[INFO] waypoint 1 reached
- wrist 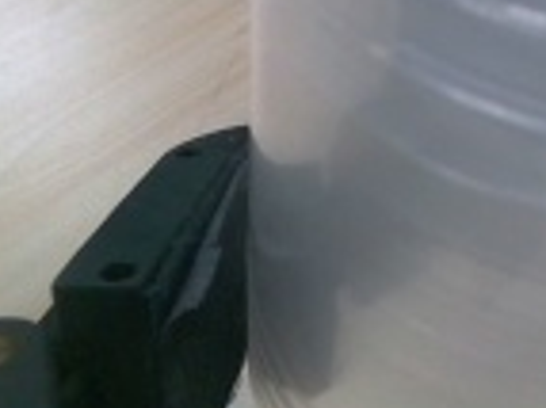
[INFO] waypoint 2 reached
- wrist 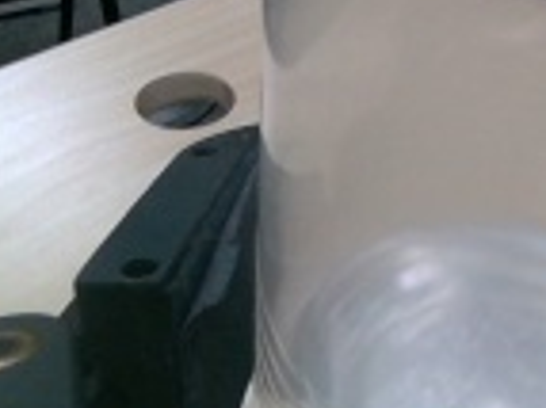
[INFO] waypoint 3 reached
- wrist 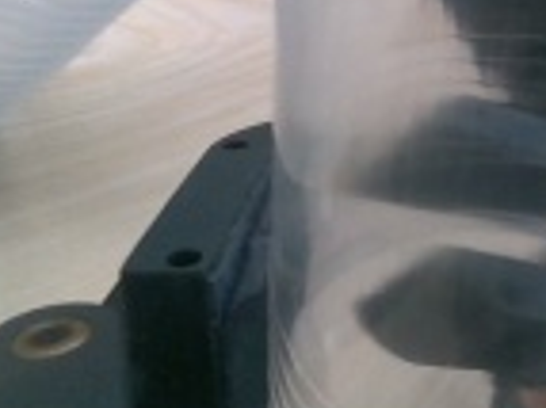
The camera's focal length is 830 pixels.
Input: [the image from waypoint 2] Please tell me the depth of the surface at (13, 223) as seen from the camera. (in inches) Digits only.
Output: 14.8
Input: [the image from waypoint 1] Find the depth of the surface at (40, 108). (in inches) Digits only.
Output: 11.8
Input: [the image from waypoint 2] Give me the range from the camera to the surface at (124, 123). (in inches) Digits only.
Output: 16.8
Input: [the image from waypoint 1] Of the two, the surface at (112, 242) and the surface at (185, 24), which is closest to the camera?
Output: surface at (112, 242)
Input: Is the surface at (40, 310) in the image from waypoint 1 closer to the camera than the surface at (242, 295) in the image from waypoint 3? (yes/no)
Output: no
